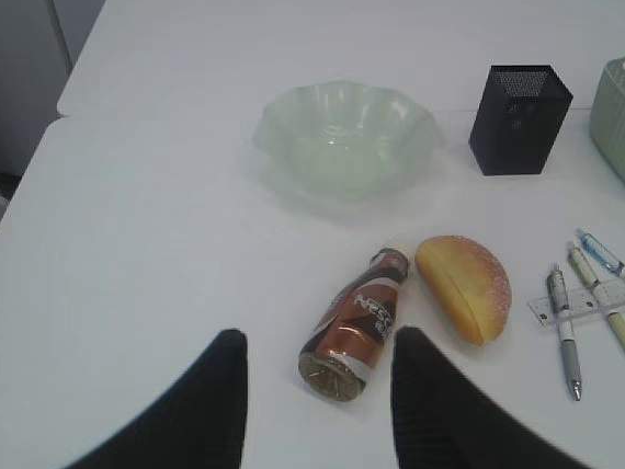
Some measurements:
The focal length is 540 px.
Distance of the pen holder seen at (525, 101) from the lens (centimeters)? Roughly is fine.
about 59 centimeters
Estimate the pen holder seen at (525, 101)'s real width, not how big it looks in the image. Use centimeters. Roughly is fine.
about 9 centimeters
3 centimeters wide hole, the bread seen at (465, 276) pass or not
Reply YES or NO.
NO
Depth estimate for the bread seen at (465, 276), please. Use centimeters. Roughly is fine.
about 47 centimeters
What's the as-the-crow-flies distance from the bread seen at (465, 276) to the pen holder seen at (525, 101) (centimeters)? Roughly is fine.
about 24 centimeters
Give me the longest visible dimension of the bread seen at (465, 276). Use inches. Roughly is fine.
about 4 inches
